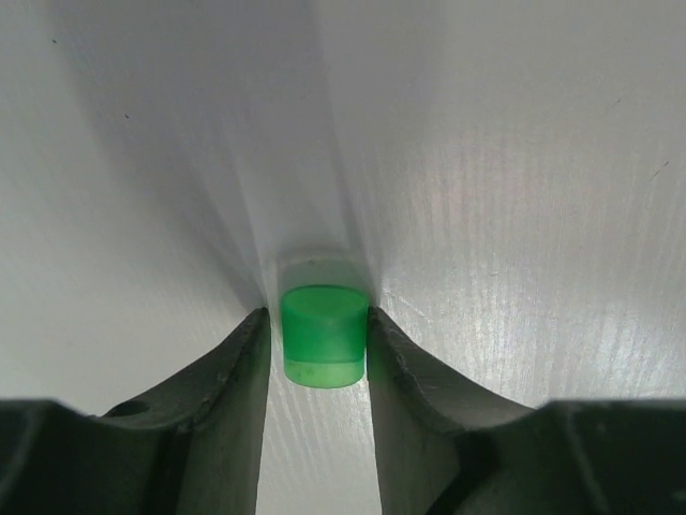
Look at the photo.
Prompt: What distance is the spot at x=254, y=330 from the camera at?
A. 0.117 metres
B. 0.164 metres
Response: A. 0.117 metres

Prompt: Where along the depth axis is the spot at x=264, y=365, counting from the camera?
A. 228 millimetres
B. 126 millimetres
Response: B. 126 millimetres

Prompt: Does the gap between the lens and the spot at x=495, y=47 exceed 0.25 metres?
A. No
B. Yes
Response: A. No

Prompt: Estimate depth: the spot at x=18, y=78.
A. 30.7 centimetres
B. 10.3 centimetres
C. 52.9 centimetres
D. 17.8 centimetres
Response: B. 10.3 centimetres

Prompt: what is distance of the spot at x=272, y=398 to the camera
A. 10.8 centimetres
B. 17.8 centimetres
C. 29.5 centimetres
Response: B. 17.8 centimetres

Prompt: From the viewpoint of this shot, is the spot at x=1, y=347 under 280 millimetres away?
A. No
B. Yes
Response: B. Yes

